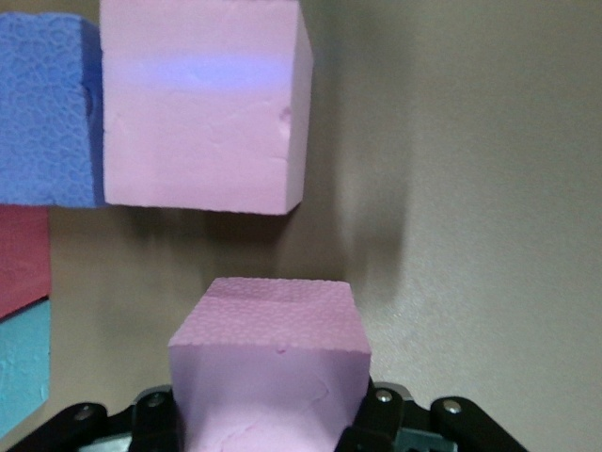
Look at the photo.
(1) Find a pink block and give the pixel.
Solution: <273, 363>
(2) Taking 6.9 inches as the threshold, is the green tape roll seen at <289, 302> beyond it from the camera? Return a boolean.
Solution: can't see any green tape roll
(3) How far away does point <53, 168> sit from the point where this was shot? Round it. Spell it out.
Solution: four inches
